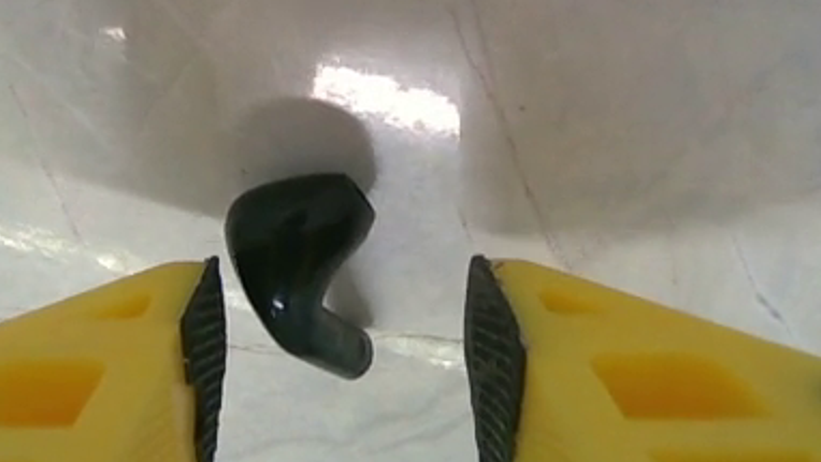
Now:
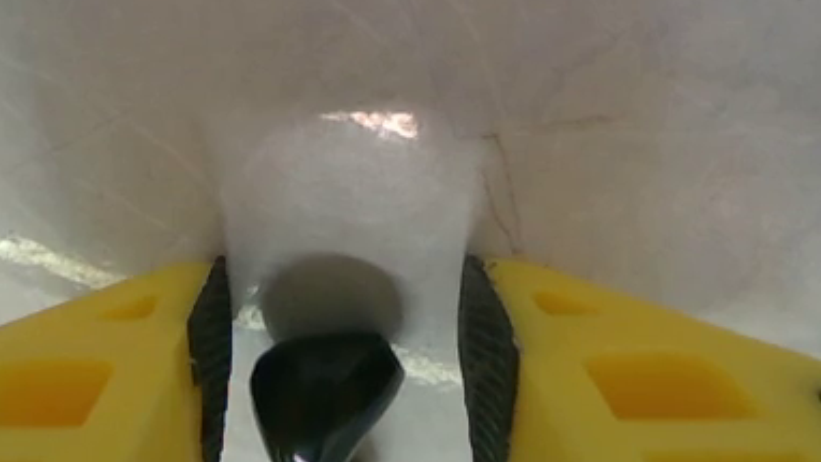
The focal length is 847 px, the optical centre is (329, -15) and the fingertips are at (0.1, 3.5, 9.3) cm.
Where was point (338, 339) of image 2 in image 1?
[314, 182]
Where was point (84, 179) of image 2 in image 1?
[78, 29]
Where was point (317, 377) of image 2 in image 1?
[293, 210]
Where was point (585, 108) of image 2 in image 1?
out of view
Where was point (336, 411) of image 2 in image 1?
[315, 249]
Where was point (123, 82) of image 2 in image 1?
out of view
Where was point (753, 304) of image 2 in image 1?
[727, 148]
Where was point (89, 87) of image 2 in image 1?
out of view
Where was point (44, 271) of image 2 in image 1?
[42, 126]
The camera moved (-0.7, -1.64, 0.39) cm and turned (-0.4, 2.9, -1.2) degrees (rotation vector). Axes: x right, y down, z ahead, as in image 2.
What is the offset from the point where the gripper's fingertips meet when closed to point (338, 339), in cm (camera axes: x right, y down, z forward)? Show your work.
Match in image 1: (314, 182)
Lens distortion: small
With the camera's turn undone = (314, 182) rotated by (0.4, -2.9, 1.2) degrees = (267, 175)
Parallax in y = 175 - 339 = -164 px
Pixels from centre = 175 - (-15) = 190 px
Depth = (focal length × move down - pixels from centre × move ahead) / parallax = (847 × (-1.64) - 190 × 0.39) / (-164) = (-1389.08 - 74.1) / (-164) = -1463.18 / (-164) = 8.9 cm
Right of the camera = (x - centre x) × depth / focal length = (338 - 329) × 8.9 / 847 = 0.1 cm
Down from the camera = (y - centre y) × depth / focal length = (339 - (-15)) × 8.9 / 847 = 3.7 cm
From the fingertips = (right, down, depth) - fingertips = (0.1, 3.7, 8.9) - (0.1, 3.5, 9.3) = (0.0, 0.2, -0.4) cm
Between the fingers? yes
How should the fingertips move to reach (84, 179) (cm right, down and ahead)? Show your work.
Match in image 1: (78, 29)
Lens distortion: small
With the camera's turn undone = (78, 29) rotated by (0.4, -2.9, 1.2) degrees = (30, 18)
Parallax in y = 18 - 179 = -161 px
Pixels from centre = 18 - (-15) = 33 px
Depth = (focal length × move down - pixels from centre × move ahead) / parallax = (847 × (-1.64) - 33 × 0.39) / (-161) = (-1389.08 - 12.87) / (-161) = -1401.95 / (-161) = 8.7 cm
Right of the camera = (x - centre x) × depth / focal length = (84 - 329) × 8.7 / 847 = -2.5 cm
Down from the camera = (y - centre y) × depth / focal length = (179 - (-15)) × 8.7 / 847 = 2.0 cm
From the fingertips = (right, down, depth) - fingertips = (-2.5, 2.0, 8.7) - (0.1, 3.5, 9.3) = (-2.6, -1.5, -0.6) cm
Between the fingers? maybe
